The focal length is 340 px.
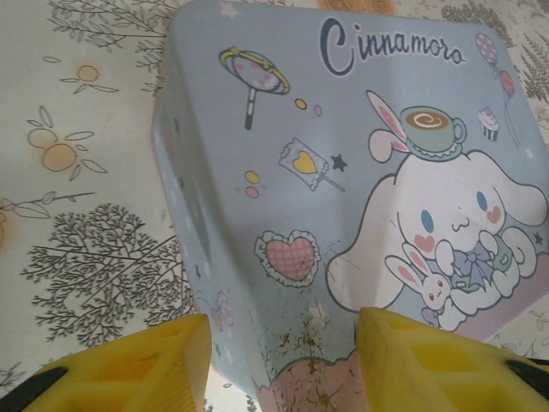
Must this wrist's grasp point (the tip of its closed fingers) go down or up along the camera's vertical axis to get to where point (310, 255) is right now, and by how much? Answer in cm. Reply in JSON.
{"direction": "up", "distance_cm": 2.0}

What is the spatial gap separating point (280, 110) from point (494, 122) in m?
0.11

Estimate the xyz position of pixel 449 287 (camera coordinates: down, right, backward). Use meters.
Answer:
(0.029, 0.062, -0.120)

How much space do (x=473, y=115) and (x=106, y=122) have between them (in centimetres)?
16.2

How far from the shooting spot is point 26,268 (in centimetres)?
12.4

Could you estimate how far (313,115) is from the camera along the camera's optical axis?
11.0cm

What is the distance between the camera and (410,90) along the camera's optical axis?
13.2 cm

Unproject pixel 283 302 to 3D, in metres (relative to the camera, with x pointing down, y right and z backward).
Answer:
(0.026, 0.002, -0.091)

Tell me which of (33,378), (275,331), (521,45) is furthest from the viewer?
(521,45)

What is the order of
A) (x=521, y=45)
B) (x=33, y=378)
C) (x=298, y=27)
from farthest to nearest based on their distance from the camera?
(x=521, y=45), (x=298, y=27), (x=33, y=378)

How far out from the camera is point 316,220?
0.333 feet

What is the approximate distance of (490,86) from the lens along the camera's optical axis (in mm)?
152

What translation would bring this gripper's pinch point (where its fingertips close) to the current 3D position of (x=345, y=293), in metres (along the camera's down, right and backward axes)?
(-0.009, 0.018, -0.006)

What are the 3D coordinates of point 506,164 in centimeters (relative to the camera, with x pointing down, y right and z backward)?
(-1.9, 10.2, -14.7)

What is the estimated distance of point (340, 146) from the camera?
11.3cm

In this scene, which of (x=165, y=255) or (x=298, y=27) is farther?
(x=165, y=255)

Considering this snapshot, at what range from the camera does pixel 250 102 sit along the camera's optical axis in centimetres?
10.2

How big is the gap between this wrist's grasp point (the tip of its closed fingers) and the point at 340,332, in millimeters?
16

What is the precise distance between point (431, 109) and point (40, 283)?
167 mm

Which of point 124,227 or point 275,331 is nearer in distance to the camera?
point 275,331

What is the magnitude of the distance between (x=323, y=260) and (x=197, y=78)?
6.5cm

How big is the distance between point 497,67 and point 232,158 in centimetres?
14.3

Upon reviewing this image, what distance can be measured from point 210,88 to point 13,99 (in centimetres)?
9.7

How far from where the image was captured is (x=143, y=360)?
73 mm

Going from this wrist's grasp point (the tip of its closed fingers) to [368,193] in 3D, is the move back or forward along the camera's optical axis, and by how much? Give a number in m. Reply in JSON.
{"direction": "forward", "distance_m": 0.020}

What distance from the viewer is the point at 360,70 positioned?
0.404 feet

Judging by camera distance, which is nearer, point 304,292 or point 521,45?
point 304,292
